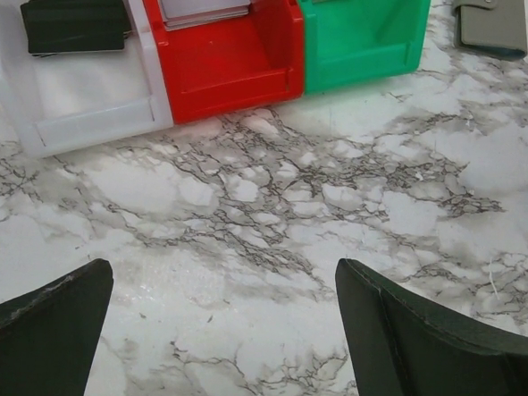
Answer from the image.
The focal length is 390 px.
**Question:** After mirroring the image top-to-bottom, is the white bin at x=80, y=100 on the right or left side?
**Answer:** Left

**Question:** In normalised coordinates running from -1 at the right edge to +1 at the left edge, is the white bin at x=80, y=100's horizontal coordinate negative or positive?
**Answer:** Positive

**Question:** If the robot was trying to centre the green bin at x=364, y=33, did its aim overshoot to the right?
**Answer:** No

